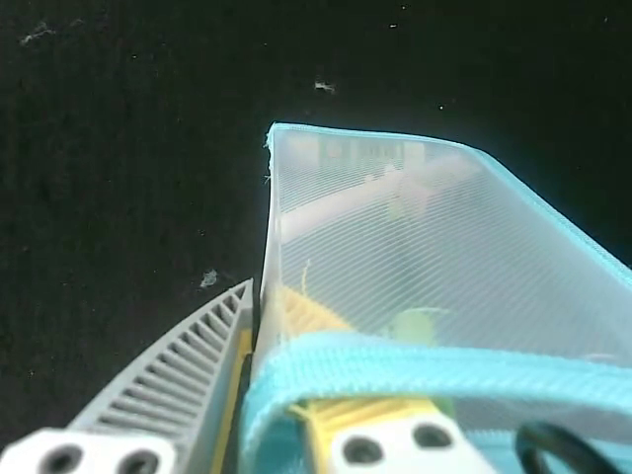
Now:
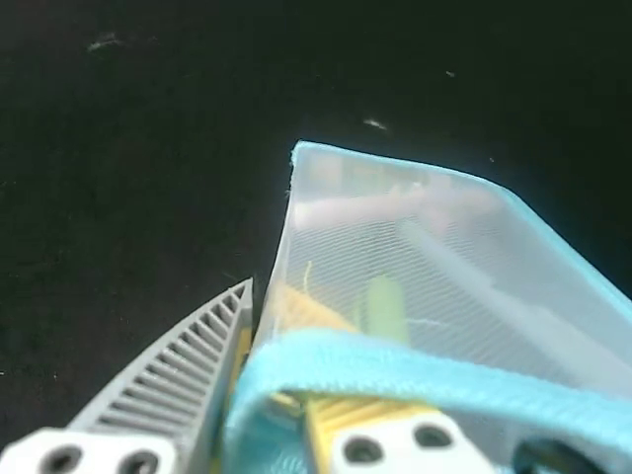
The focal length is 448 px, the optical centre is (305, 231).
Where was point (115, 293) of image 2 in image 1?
[82, 285]
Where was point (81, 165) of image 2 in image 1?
[31, 161]
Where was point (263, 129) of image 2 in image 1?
[211, 104]
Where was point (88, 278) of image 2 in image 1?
[53, 274]
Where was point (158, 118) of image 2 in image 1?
[103, 104]
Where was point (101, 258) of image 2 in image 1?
[64, 252]
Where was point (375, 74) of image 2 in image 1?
[319, 34]
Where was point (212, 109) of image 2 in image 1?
[157, 88]
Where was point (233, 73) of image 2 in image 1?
[174, 49]
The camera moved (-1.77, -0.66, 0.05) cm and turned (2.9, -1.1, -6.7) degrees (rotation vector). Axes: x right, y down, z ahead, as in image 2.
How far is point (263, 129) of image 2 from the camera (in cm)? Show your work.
Match in image 1: (211, 104)
Lens distortion: small
Without the rotation = (211, 104) rotated by (-2.9, 1.1, 6.7) degrees = (235, 119)
Shift in x = 235 − 263 = -28 px
Pixels from centre = 235 − 305 = -70 px
Depth = (focal length × move right − pixels from centre × move ahead) ÷ shift = (448 × (-1.77) − (-70) × 0.05) ÷ (-28) = (-792.96 − (-3.5)) ÷ (-28) = -789.46 ÷ (-28) = 28.2 cm
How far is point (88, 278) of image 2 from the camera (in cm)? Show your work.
Match in image 1: (53, 274)
Lens distortion: small
Without the rotation = (53, 274) rotated by (-2.9, 1.1, 6.7) degrees = (59, 267)
Shift in x = 59 − 88 = -29 px
Pixels from centre = 59 − 305 = -246 px
Depth = (focal length × move right − pixels from centre × move ahead) ÷ shift = (448 × (-1.77) − (-246) × 0.05) ÷ (-29) = (-792.96 − (-12.3)) ÷ (-29) = -780.66 ÷ (-29) = 26.9 cm
